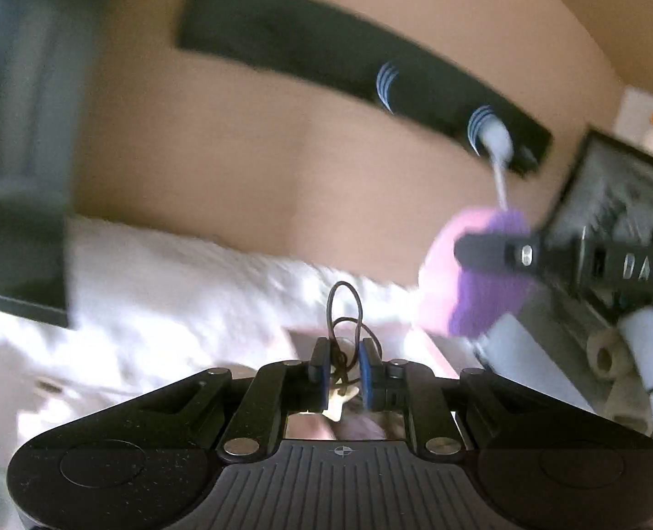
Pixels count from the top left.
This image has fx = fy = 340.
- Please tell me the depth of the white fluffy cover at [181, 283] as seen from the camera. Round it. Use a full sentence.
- The camera is separated from the white fluffy cover at [181, 283] by 32cm.
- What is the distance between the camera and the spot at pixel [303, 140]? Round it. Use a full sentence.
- The spot at pixel [303, 140] has a depth from the camera of 33cm.
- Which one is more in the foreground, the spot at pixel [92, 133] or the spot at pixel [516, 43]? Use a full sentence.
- Of the spot at pixel [516, 43] and the spot at pixel [92, 133], the one nearer the lens is the spot at pixel [92, 133].
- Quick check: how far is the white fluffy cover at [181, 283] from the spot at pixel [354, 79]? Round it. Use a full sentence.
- The direct distance between the white fluffy cover at [181, 283] and the spot at pixel [354, 79] works out to 26cm.
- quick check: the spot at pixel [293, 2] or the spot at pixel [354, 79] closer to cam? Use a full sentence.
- Of the two, the spot at pixel [293, 2] and the spot at pixel [354, 79], the one nearest the camera is the spot at pixel [293, 2].
